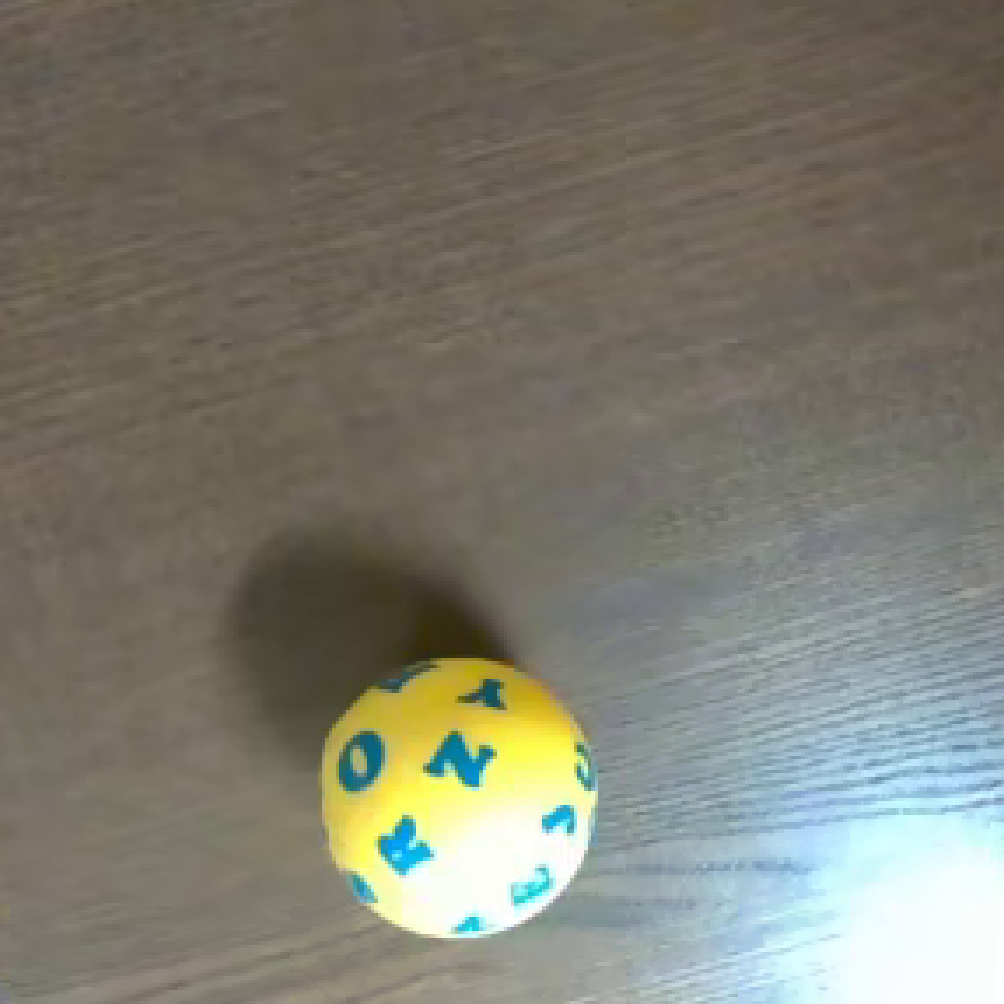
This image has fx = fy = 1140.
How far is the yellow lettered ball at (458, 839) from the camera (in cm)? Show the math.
Physical size ≈ 6.2 cm
Edge pixels: (458, 659), (458, 939)
Size in pixels = 939 - 659 = 280 px
Distance = focal length * physical size / size in pixels = 1140 * 6.2 / 280 = 25.2 cm
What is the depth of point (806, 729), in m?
0.315
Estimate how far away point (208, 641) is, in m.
0.300
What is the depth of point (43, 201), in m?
0.284
